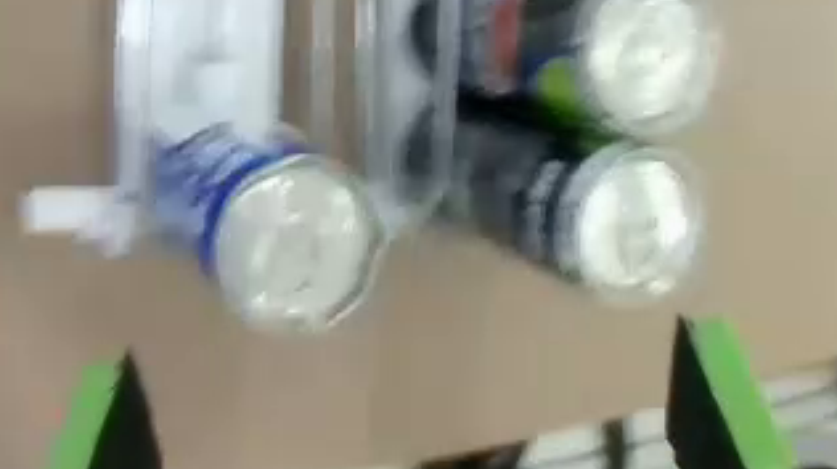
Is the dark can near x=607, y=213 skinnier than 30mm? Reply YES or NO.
NO.

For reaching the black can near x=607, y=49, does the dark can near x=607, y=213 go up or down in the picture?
Up.

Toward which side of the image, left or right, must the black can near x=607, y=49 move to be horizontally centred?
Left.

